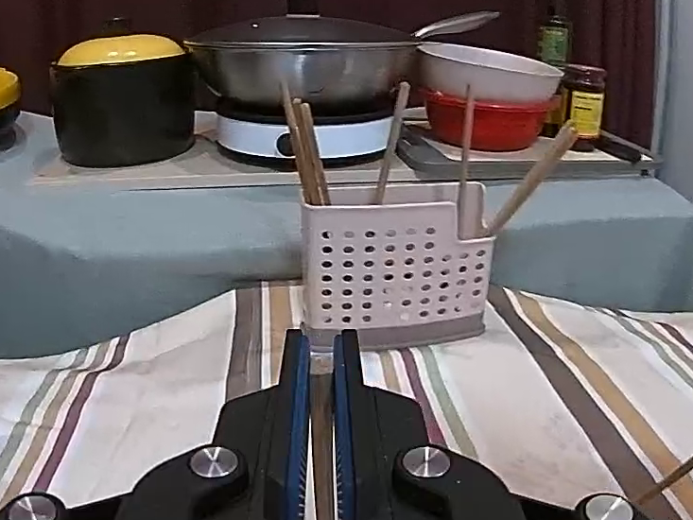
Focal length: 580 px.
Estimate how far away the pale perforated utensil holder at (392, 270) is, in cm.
56.8
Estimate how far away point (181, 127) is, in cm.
80.6
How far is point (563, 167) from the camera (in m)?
0.773
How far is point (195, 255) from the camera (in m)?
0.655
